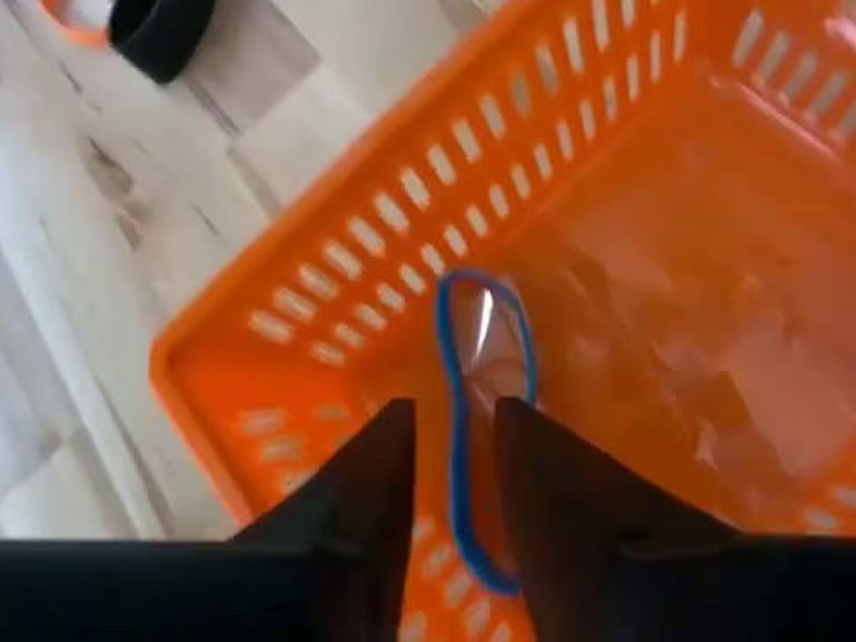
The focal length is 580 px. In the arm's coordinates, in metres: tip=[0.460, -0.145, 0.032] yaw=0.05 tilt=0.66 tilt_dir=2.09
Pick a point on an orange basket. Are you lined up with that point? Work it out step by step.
Orange basket: pixel (762, 304)
Where the gripper would land if it went straight down: (497, 435)
Offset right in the picture ≈ 0.060 m
Offset up in the picture ≈ 0.027 m
Picture right, in the arm's axes = (cos(yaw), sin(yaw)) = (cos(0.05), sin(0.05)) = (0.999, 0.050)
Picture up, in the arm's axes = (-sin(yaw), cos(yaw)) = (-0.050, 0.999)
Move = offset right × picture right + offset up × picture up = 0.060 × (0.999, 0.050) + 0.027 × (-0.050, 0.999) = (0.059, 0.030) m
New position = tip + move = (0.460, -0.145) + (0.059, 0.030) = (0.519, -0.115) m
Length of the move = √(0.059² + 0.030²) = 0.066 m
Lined up (within 0.02 m)? 0.066 ≥ 0.02, so no
